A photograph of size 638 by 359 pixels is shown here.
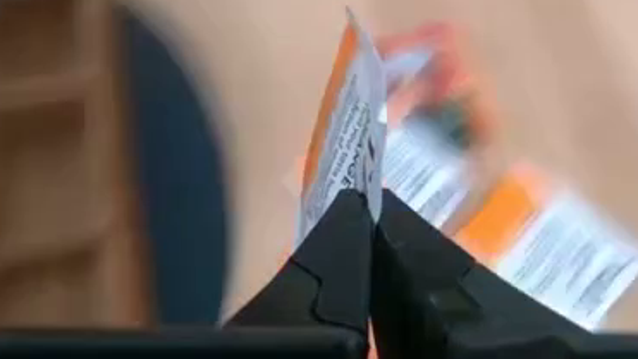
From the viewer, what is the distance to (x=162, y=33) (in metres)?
0.326

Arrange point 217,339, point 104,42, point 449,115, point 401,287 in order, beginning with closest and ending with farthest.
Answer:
point 217,339 < point 401,287 < point 104,42 < point 449,115

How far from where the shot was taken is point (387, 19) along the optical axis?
0.335 metres

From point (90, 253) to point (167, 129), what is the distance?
0.253 ft

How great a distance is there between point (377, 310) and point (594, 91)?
0.295 m

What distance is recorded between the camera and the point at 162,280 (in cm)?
28.5

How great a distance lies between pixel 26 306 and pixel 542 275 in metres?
0.259

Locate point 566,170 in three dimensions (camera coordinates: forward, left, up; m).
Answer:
(0.313, -0.137, 0.005)

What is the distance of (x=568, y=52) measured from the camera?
0.334 metres

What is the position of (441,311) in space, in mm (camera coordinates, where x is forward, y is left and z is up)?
(64, -13, -15)

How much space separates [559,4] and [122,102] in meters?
0.269

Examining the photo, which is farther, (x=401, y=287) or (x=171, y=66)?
(x=171, y=66)

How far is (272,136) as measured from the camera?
31.2cm

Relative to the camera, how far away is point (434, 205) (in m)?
0.301

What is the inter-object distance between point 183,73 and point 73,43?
0.065 metres

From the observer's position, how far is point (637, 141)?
0.320m

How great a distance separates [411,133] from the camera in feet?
1.027

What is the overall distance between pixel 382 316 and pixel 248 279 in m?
0.213

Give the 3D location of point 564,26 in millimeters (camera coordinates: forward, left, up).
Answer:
(339, -150, 94)

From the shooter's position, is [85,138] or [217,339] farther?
[85,138]

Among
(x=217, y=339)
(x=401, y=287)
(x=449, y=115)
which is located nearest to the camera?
(x=217, y=339)

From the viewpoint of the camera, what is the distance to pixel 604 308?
0.953 ft

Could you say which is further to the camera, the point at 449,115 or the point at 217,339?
the point at 449,115
